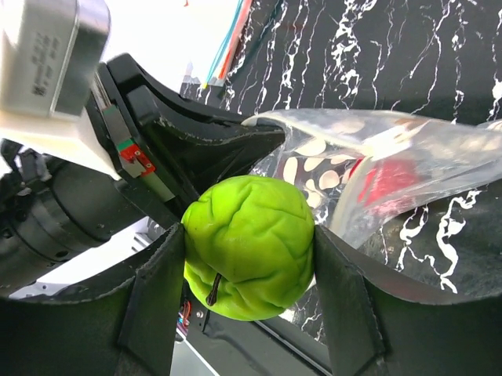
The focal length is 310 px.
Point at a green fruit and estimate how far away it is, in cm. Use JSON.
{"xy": [246, 224], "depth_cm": 12.9}
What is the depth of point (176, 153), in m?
0.161
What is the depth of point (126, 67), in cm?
14.5
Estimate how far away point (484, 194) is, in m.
0.318
